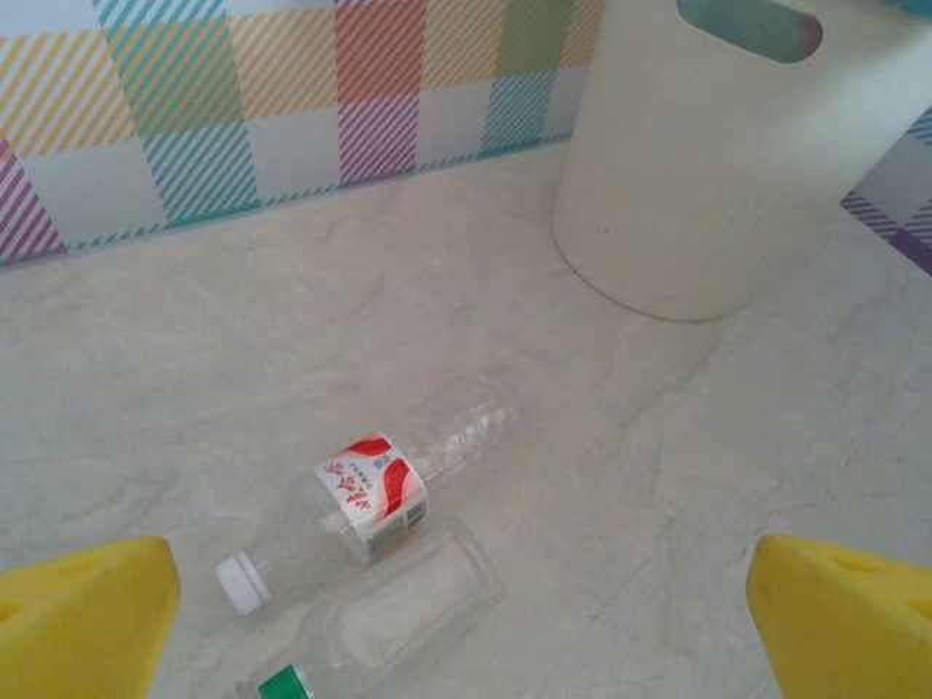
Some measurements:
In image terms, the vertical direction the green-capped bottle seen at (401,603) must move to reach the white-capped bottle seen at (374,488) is up.
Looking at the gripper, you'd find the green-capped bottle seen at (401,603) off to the left in this shot.
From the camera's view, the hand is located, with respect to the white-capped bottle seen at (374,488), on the right.
